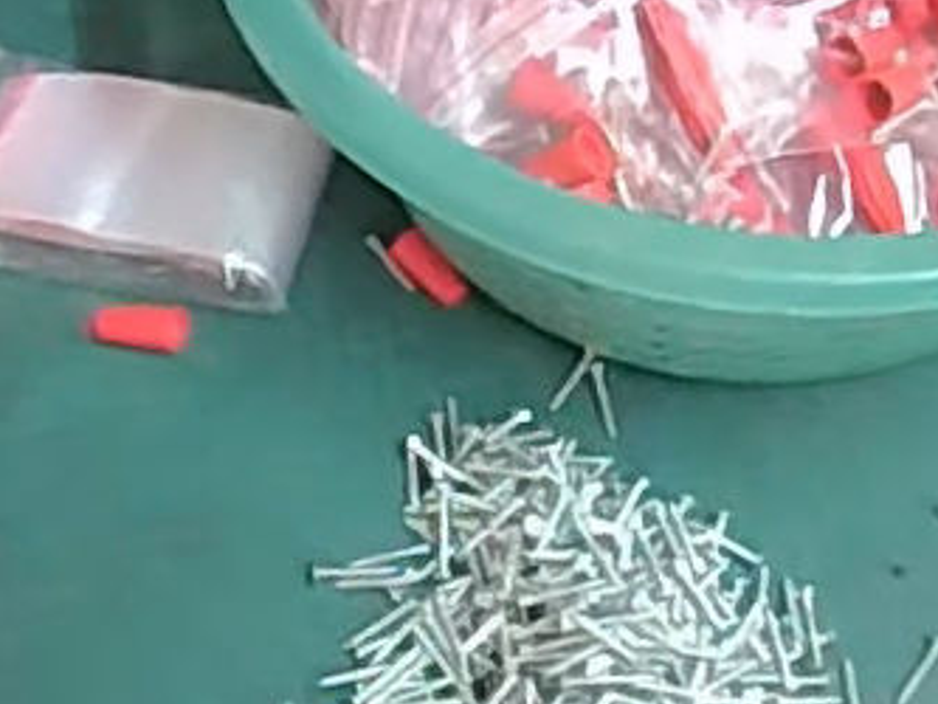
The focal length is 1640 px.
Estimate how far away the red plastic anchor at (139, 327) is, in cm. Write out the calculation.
Edge pixels: (87, 325), (191, 333)
Physical span ≈ 2.7 cm
Span in the image = √((191 - 87)² + (333 - 325)²) = 104 px
Depth = focal length × physical span / span in the image = 1640 × 2.7 / 104 = 42.6 cm
